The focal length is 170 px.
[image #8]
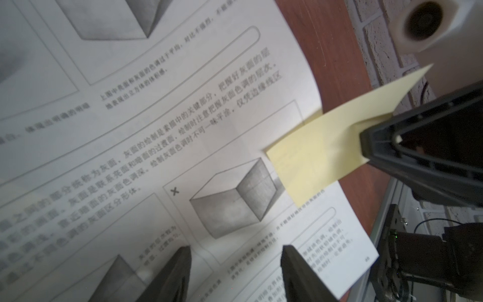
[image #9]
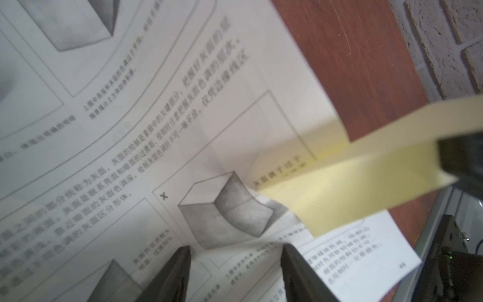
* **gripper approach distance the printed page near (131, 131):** 2.0 centimeters
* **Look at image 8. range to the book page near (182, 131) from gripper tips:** 7.0 centimeters
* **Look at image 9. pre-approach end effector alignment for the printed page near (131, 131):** left by 5.6 centimeters, up by 5.8 centimeters
